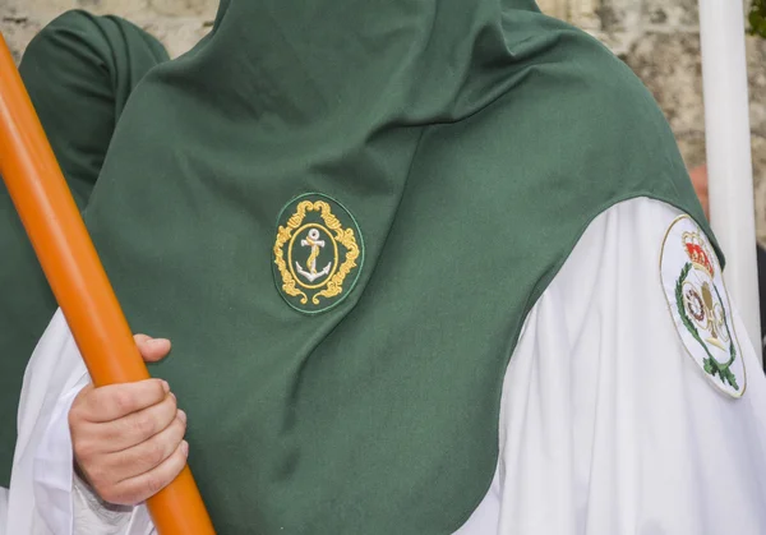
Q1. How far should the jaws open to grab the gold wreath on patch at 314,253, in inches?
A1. 2.4 in

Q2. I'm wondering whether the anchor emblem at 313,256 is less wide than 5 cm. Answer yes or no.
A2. yes

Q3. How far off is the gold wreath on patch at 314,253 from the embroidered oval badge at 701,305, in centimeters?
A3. 27.4 cm

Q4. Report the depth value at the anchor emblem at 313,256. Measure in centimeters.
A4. 104.6 cm

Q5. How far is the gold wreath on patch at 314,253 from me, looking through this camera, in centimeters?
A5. 104.6 cm

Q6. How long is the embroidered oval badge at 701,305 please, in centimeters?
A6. 12.5 cm

